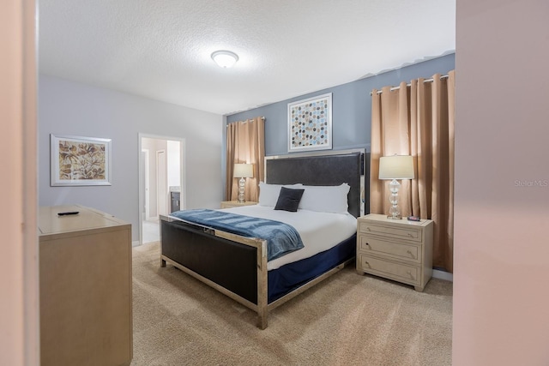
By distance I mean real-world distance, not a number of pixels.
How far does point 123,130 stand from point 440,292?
489 centimetres

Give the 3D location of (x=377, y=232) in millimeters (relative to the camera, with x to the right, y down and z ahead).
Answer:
(1161, 563, 2736)

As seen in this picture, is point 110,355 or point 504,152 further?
point 110,355

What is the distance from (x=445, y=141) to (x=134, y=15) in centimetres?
338

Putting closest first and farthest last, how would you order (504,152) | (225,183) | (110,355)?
(504,152), (110,355), (225,183)

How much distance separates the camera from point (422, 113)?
2.84 m

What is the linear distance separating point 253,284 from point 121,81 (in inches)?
138

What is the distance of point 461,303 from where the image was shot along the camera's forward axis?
802 mm

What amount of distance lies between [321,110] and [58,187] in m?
4.04

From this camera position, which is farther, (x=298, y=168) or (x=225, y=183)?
(x=225, y=183)

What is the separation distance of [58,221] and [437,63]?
3875 mm

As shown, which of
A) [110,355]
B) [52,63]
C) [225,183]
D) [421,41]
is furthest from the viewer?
[225,183]

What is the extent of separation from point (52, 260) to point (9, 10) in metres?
1.27

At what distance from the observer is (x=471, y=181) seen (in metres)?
0.78

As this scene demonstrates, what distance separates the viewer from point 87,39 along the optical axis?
2.46m

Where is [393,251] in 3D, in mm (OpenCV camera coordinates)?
(1291, 746, 2625)

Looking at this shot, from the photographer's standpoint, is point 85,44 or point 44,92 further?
point 44,92

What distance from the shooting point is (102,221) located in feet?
4.92

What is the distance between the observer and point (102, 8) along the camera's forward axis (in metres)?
2.01

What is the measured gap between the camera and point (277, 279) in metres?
2.05

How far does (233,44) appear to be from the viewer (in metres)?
2.55

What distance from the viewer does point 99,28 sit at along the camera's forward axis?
2.28 m

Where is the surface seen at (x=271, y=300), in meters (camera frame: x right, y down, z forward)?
(-0.02, 0.98, 2.01)
